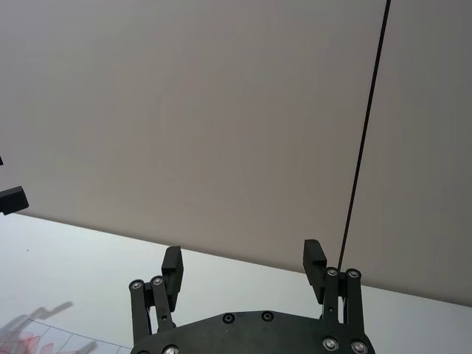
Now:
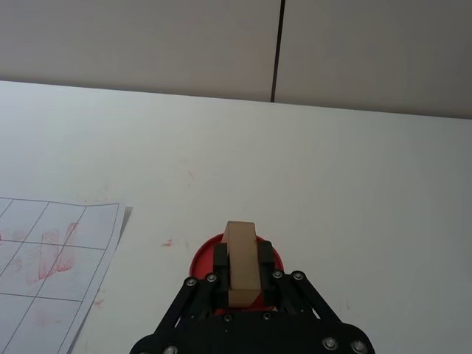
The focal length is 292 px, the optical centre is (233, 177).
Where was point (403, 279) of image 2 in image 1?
out of view
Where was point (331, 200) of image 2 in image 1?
out of view
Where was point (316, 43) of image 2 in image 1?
[375, 243]
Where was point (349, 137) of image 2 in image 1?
[409, 325]
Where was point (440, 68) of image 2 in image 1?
out of view
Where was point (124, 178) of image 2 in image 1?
hidden
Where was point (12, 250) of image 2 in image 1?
out of view
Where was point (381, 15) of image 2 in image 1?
[426, 232]
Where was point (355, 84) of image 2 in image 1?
[409, 275]
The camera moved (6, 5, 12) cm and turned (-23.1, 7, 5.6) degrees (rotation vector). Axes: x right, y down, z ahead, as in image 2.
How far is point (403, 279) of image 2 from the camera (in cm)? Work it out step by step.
In image 1: out of view, so can't triangulate
Depth by eye ≈ 21.7 cm
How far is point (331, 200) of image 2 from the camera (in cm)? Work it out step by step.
In image 1: out of view, so can't triangulate
Depth by eye ≈ 26.7 cm
